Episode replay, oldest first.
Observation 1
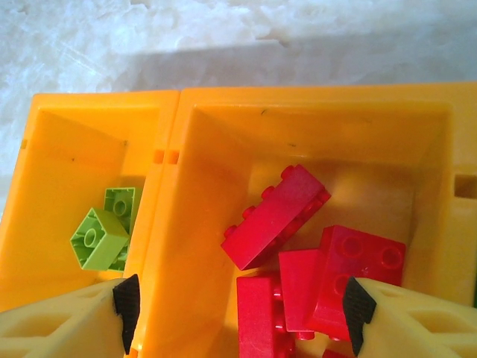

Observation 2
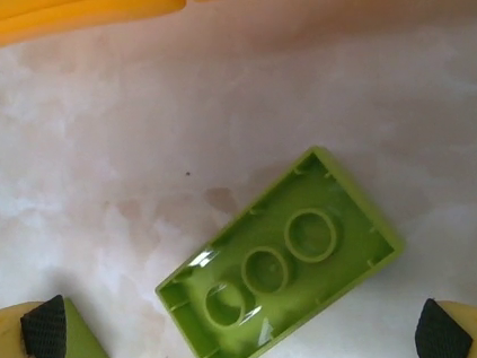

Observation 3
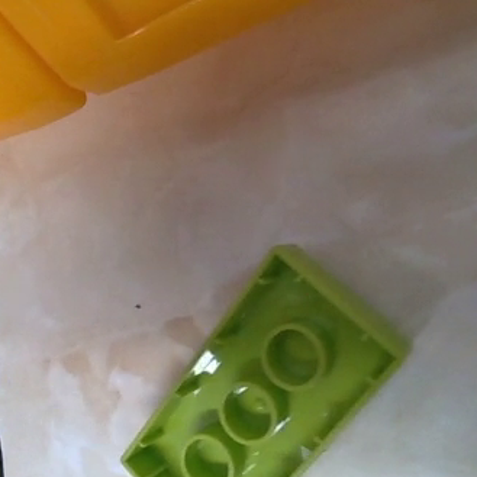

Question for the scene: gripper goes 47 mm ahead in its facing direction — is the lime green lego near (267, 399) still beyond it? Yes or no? no
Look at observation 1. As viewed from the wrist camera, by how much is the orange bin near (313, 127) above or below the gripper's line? up: 37 mm
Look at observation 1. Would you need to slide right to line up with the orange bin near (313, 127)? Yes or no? yes
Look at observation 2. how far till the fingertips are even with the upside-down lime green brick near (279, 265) 23 mm
